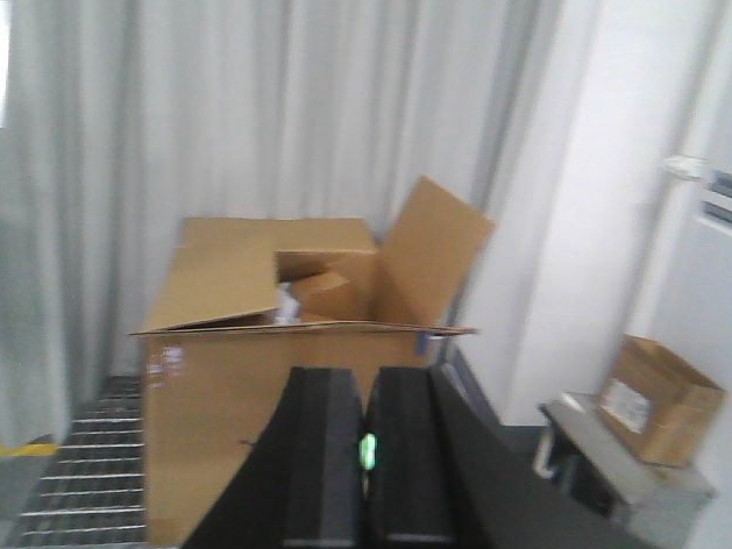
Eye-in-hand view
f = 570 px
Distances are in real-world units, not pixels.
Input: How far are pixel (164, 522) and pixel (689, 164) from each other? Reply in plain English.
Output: Just about 4.4 ft.
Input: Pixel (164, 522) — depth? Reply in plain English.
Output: I'd estimate 3.6 ft.
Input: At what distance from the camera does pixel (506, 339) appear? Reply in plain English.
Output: Maybe 5.6 ft.
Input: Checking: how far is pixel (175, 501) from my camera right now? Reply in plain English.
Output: Roughly 3.6 ft.
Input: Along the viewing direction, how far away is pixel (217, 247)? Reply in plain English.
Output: It's about 4.3 ft away.
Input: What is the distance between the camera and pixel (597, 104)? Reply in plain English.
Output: Approximately 4.6 ft.
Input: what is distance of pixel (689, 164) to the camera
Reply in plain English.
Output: It's 4.3 ft away.
